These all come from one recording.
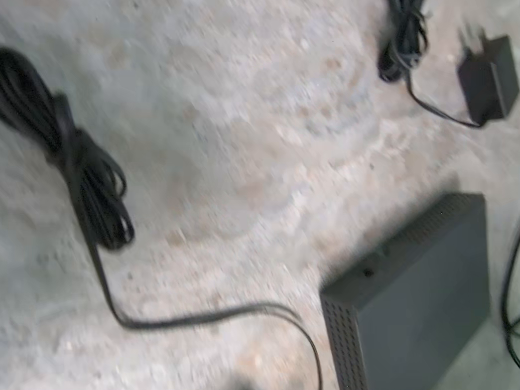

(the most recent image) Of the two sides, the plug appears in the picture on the right.
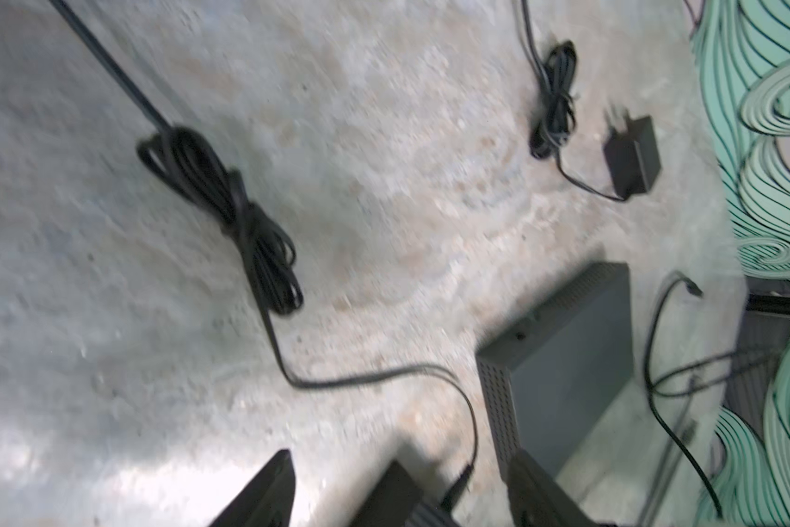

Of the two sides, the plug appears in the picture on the right.
